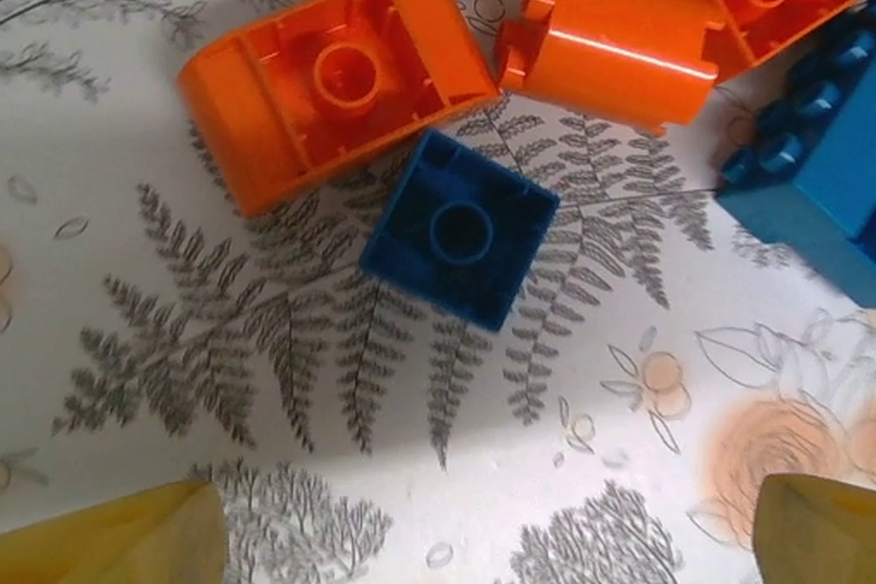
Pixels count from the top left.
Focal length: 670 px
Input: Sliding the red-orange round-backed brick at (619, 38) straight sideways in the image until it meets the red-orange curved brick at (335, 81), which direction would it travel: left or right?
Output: left
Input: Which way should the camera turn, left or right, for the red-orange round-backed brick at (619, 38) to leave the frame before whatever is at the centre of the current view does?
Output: left
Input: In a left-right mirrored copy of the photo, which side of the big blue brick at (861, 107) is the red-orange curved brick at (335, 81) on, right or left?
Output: right
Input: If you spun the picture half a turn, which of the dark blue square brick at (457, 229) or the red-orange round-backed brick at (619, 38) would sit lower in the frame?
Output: the red-orange round-backed brick
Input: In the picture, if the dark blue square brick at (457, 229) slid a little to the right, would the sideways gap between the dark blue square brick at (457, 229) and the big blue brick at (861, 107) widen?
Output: no
